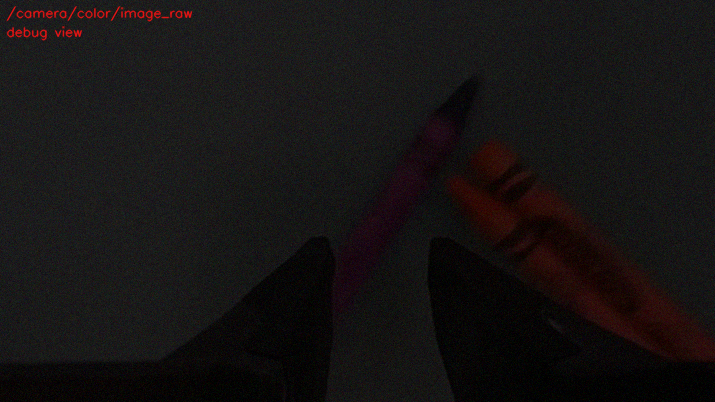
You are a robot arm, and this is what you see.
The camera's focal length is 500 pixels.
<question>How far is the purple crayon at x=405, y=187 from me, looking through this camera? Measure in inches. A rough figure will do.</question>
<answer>Approximately 4 in</answer>
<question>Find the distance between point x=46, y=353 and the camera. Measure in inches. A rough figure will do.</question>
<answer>Approximately 5 in</answer>
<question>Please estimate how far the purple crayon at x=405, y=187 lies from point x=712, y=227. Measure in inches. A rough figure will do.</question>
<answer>Approximately 3 in</answer>
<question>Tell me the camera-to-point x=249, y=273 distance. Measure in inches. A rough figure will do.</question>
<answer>Approximately 5 in</answer>
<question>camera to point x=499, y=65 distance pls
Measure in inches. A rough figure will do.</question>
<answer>Approximately 4 in</answer>
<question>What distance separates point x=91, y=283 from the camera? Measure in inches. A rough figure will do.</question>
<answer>Approximately 4 in</answer>
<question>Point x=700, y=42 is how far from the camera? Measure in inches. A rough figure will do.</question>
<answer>Approximately 4 in</answer>
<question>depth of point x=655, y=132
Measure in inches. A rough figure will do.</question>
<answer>Approximately 4 in</answer>
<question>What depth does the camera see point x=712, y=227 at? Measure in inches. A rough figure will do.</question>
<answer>Approximately 4 in</answer>
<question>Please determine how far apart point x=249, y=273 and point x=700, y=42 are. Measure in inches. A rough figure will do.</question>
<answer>Approximately 4 in</answer>
